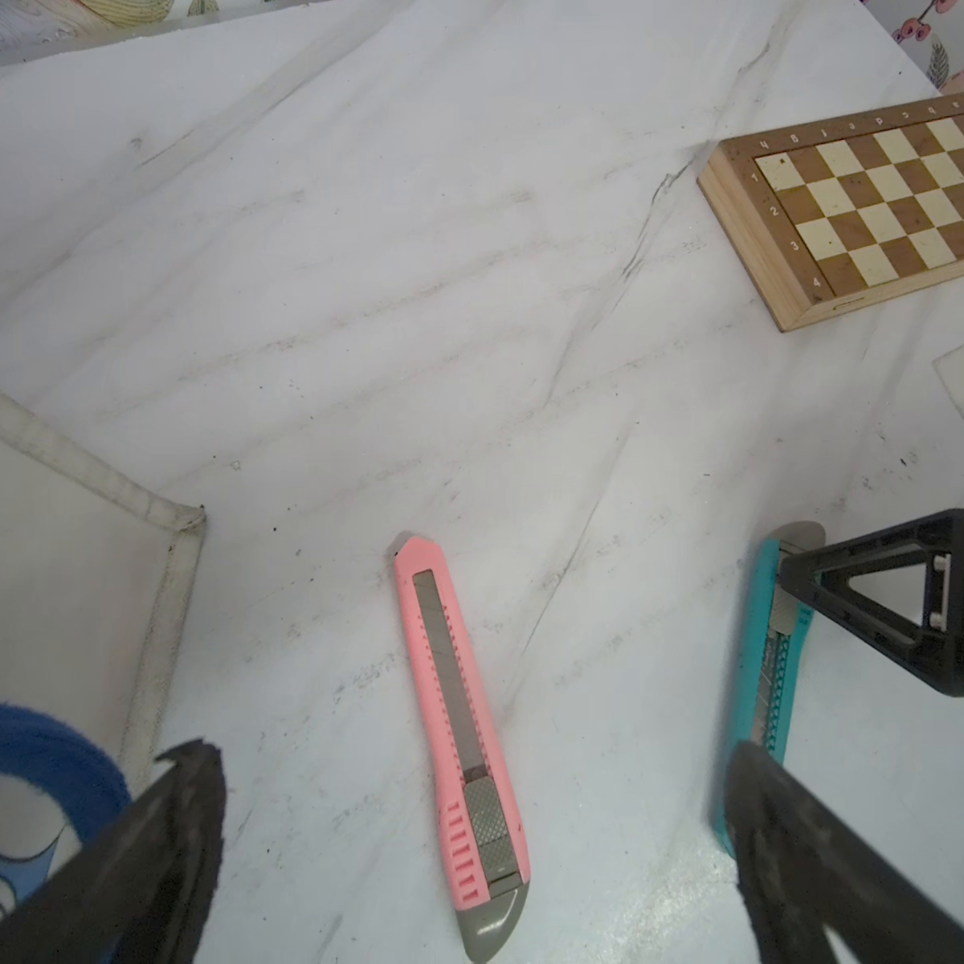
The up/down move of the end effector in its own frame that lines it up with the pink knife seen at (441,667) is 97 mm down.
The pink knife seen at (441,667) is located 153 mm from the end effector's fingertips.
